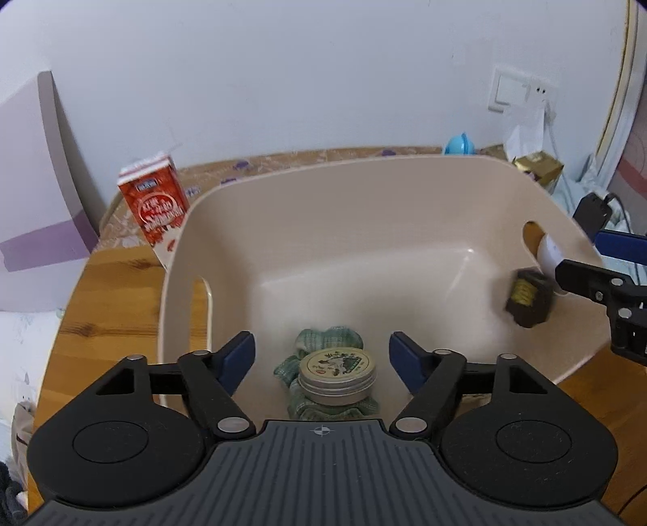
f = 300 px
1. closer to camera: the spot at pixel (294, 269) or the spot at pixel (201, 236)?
spot at pixel (201, 236)
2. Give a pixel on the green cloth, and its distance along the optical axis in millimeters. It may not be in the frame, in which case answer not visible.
(319, 344), 227 mm
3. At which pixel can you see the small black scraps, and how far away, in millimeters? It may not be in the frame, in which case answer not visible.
not visible
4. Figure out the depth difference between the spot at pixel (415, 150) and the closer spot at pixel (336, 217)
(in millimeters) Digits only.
215
